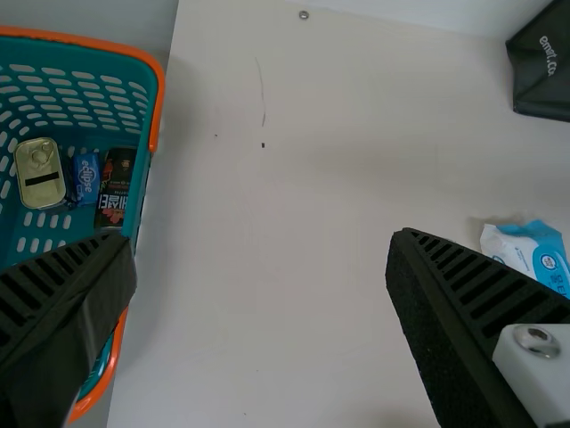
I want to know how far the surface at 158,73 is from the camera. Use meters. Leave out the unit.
0.37
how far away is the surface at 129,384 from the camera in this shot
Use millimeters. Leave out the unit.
343
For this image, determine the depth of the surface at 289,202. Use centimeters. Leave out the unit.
42
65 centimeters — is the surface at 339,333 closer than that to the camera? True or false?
True
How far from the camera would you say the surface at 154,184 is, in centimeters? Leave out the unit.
40
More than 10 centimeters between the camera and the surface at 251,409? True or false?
True
